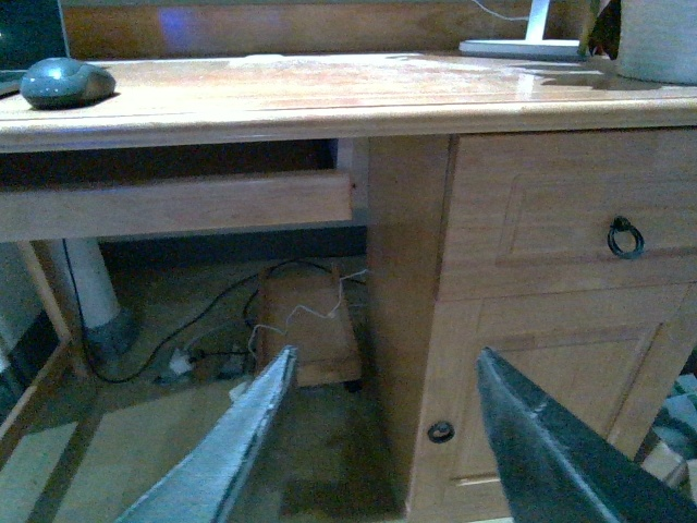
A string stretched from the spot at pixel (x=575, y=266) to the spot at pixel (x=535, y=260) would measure 0.05 meters.
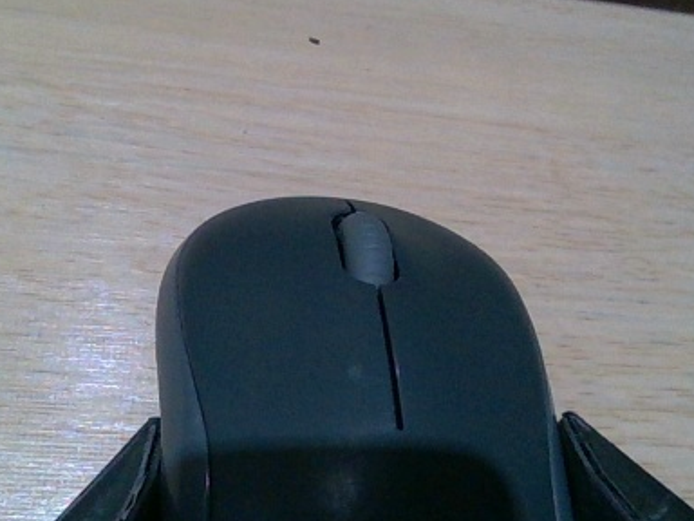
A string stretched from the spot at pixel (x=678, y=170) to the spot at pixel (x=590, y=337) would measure 0.05 meters.
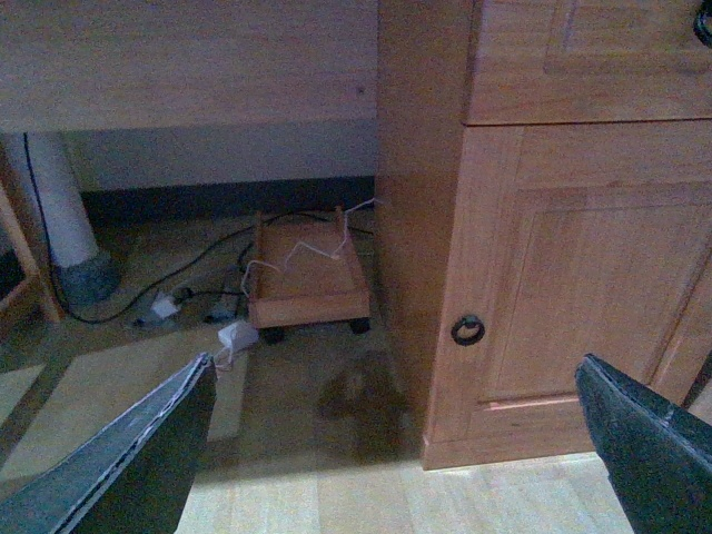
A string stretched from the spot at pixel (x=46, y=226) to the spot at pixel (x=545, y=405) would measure 1.07 meters.
